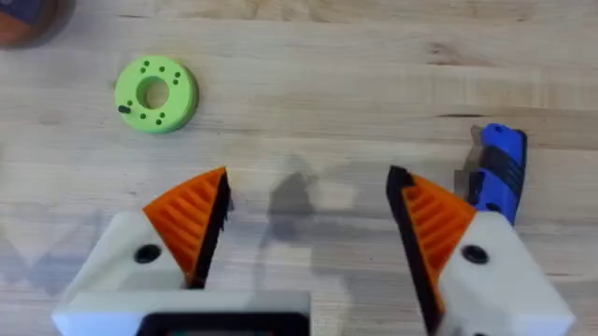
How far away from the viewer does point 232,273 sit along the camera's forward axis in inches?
15.18

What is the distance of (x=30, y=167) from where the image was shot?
15.79 inches

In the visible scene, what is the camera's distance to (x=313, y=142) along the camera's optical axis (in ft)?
1.286

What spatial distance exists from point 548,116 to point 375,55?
0.677ft

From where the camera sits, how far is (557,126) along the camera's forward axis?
1.261 feet

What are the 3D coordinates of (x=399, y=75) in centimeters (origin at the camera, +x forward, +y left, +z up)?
(39.4, -11.1, 10.1)

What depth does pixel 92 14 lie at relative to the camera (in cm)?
41.0

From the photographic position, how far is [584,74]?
38.7 centimetres

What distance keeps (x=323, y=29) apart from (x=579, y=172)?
0.330 metres

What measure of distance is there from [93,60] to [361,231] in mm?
373

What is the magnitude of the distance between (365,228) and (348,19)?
0.243 m

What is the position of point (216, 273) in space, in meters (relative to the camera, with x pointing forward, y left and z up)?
(0.387, 0.098, -0.125)

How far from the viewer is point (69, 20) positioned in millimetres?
411

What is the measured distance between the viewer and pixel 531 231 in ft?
1.240

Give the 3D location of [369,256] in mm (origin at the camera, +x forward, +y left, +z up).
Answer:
(382, -74, -104)

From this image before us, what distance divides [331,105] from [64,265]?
14.08 inches

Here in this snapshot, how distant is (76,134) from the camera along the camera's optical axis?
40.2cm

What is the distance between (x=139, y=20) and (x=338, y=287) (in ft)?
1.278
